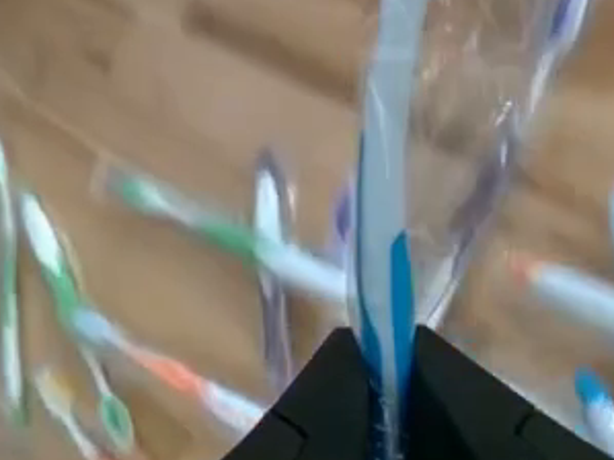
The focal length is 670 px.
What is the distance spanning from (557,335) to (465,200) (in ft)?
0.214

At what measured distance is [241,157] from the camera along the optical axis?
0.343m

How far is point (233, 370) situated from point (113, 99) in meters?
0.181

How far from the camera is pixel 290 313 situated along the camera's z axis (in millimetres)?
312

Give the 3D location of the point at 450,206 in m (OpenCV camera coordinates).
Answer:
(0.061, -0.010, 0.279)

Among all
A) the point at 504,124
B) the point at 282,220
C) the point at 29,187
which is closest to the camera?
the point at 504,124

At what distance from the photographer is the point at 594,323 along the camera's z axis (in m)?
0.244

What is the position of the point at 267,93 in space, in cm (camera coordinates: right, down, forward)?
(-1.9, -6.9, 34.0)

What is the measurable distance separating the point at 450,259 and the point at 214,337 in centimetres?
13.1

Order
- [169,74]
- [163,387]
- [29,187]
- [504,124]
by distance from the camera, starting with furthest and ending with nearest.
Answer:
[29,187], [169,74], [163,387], [504,124]

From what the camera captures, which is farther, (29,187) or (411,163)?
(29,187)

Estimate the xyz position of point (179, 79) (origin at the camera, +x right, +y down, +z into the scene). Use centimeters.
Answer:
(-7.0, -8.4, 37.4)

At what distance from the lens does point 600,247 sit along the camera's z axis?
0.810ft

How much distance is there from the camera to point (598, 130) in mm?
253

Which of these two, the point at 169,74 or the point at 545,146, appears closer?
the point at 545,146

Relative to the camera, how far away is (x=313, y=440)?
66mm

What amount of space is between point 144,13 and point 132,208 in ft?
0.382

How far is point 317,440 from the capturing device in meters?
0.066

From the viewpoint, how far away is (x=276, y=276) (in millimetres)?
311

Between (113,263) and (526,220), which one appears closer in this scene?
(526,220)

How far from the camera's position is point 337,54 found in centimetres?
32.1

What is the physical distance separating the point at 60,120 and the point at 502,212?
28.9 cm

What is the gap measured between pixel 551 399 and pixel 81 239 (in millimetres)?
279
